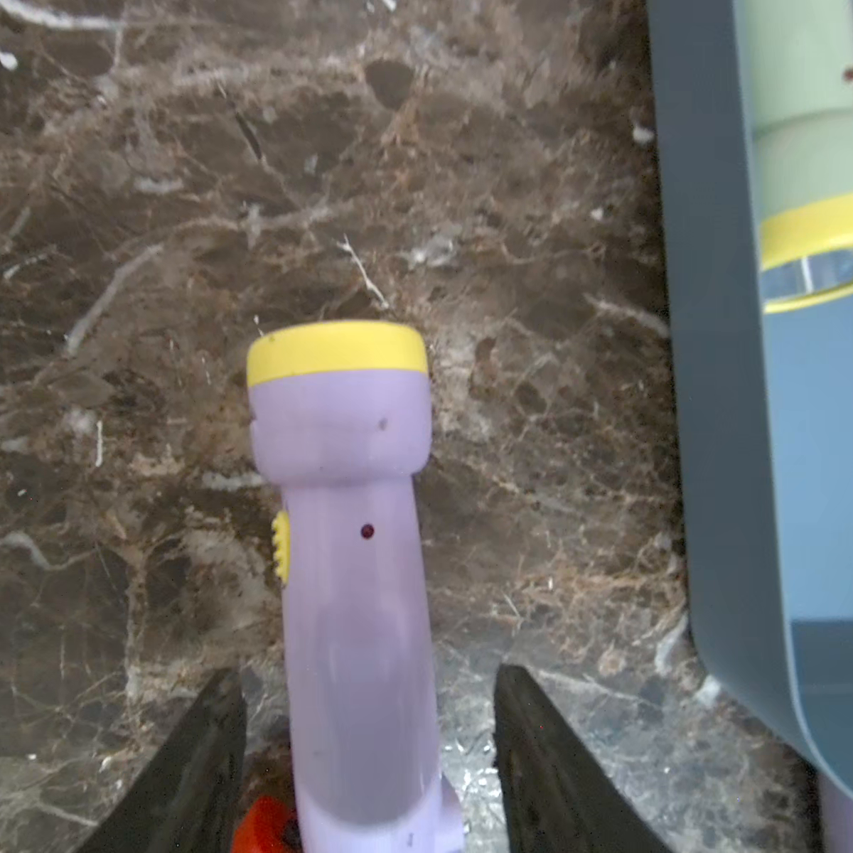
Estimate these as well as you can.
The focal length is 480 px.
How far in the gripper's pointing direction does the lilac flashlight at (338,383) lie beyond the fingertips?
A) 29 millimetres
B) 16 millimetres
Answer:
A) 29 millimetres
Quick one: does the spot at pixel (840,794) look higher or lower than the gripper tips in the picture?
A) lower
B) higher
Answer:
A) lower
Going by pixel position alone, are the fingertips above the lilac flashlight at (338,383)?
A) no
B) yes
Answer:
A) no
